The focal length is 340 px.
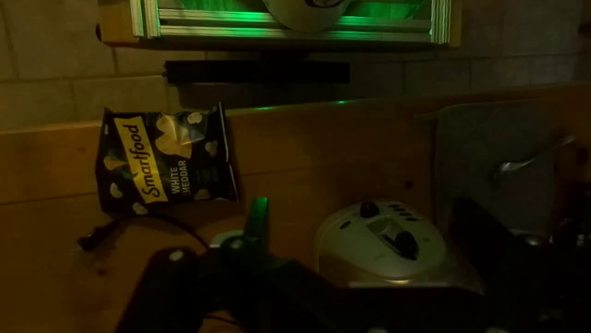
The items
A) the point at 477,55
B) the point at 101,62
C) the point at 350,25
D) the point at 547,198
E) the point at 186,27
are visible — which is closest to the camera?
the point at 186,27

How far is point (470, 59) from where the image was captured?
1252 mm

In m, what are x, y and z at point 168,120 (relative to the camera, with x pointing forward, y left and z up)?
(0.412, 0.155, 0.057)

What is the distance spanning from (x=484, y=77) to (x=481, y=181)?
93.7 cm

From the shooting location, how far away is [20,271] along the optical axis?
0.427 metres

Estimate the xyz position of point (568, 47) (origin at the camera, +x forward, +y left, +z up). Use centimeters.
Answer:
(133.0, -106.8, 47.1)

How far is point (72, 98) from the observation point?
945 mm

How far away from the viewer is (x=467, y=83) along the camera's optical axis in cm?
126.1

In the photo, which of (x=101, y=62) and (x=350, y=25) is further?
(x=101, y=62)

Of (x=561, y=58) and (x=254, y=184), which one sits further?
(x=561, y=58)

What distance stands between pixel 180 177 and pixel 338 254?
0.681 feet

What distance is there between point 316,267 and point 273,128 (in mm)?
207

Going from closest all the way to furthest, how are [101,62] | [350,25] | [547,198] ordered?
[350,25], [547,198], [101,62]

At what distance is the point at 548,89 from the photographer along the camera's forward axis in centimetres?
51.9

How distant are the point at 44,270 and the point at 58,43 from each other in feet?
2.456

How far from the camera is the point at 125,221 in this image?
0.441 metres

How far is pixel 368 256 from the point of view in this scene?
37.3 cm

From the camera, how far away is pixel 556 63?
133.0 cm

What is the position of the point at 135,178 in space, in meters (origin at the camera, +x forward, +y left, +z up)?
(0.395, 0.187, -0.012)

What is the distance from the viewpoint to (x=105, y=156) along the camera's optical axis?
396mm

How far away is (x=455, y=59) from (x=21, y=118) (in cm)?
139.5

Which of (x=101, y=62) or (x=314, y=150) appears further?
(x=101, y=62)

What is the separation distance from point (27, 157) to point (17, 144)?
1.8 cm
